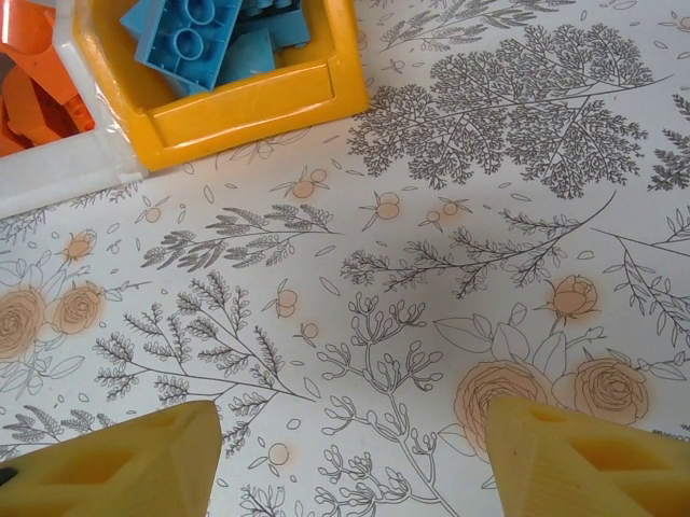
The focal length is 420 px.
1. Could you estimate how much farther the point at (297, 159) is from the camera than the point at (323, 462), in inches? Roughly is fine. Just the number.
2
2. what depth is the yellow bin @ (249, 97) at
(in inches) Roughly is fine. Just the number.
8
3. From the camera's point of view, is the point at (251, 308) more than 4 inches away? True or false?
True.
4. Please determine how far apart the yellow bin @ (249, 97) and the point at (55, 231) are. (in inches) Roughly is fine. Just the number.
6
